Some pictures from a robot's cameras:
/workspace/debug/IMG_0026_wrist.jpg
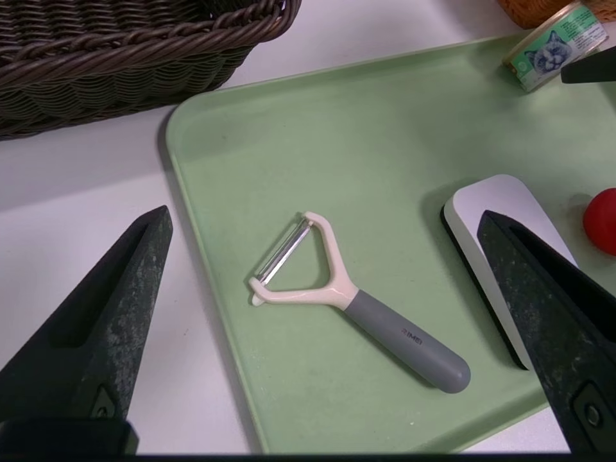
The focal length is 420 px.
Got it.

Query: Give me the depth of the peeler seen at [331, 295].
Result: Around 25.4 cm.
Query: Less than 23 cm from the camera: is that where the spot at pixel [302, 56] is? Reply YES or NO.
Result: NO.
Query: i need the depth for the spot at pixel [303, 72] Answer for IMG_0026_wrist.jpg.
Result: Around 32.0 cm.
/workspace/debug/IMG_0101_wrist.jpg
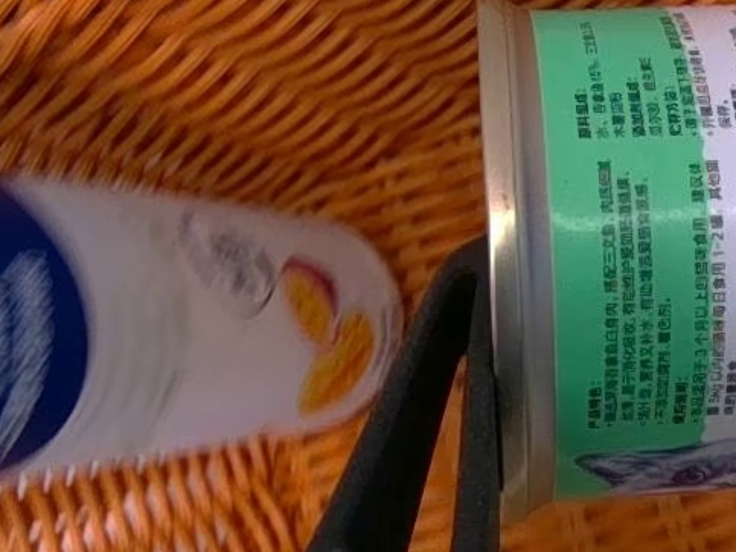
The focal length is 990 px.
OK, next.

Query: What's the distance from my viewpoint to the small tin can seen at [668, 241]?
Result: Around 8.9 cm.
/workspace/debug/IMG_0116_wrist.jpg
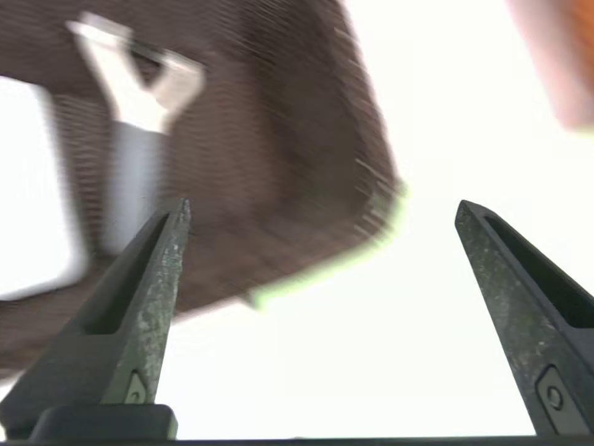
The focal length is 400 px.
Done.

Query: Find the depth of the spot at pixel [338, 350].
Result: Around 28.1 cm.
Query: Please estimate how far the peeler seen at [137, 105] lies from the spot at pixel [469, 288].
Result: Around 27.7 cm.
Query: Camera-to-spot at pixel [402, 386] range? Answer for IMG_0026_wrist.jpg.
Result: Around 25.7 cm.
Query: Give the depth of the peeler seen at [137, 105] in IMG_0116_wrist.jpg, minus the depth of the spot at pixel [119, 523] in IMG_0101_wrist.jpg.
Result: 3.9 cm.
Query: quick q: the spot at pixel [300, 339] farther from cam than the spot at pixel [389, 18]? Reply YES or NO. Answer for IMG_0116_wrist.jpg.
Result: NO.
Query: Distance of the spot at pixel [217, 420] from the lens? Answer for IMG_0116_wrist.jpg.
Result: Around 26.6 cm.
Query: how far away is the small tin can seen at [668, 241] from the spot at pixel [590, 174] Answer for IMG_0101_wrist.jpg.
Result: Around 1.0 cm.
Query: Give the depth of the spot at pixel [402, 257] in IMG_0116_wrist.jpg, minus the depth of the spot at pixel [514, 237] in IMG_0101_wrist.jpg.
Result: 20.4 cm.
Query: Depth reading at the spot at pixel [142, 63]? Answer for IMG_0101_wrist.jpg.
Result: Around 22.6 cm.
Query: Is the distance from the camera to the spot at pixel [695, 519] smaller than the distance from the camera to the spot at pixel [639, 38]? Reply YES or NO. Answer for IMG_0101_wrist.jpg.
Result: NO.
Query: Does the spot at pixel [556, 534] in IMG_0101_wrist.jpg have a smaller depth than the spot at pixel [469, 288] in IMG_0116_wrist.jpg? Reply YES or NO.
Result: YES.
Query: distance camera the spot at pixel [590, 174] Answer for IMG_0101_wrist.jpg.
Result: Around 9.2 cm.
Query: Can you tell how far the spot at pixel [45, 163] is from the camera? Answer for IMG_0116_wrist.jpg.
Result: Around 26.7 cm.
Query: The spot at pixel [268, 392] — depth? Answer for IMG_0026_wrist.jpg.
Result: Around 24.0 cm.
